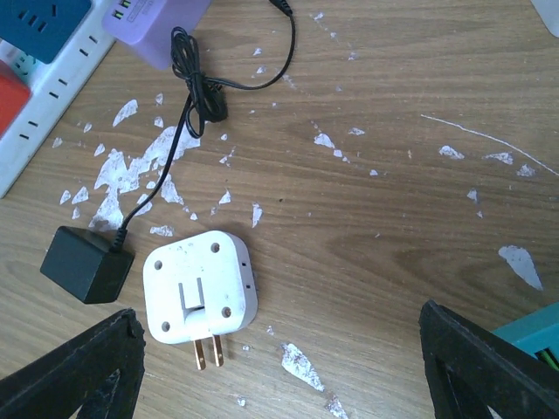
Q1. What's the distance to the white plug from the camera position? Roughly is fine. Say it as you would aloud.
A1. Nineteen centimetres

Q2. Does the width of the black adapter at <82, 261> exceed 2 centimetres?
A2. Yes

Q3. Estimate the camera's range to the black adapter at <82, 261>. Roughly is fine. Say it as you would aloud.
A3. Twenty-one centimetres

